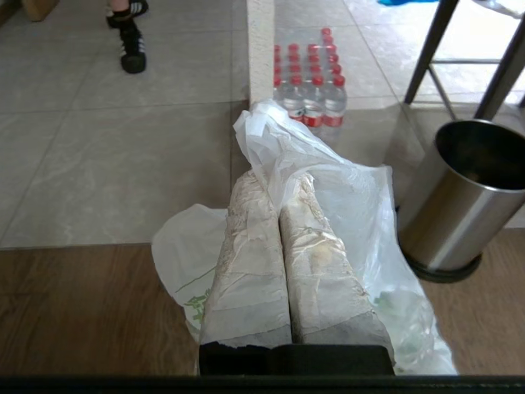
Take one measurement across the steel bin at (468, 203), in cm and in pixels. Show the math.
Real size ≈ 19.2 cm
Endpoints: (420, 164), (500, 229)
Size in the image = √((500 - 420)² + (229 - 164)²) = 103 px
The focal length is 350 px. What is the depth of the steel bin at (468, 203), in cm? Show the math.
Depth = focal length · real size / size in the image = 350 · 19.2 / 103 = 65.2 cm
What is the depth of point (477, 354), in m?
0.71
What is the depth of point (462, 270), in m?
0.80
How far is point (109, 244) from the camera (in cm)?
91.2
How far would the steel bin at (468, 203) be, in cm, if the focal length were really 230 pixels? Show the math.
Depth = focal length · real size / size in the image = 230 · 19.2 / 103 = 42.9 cm
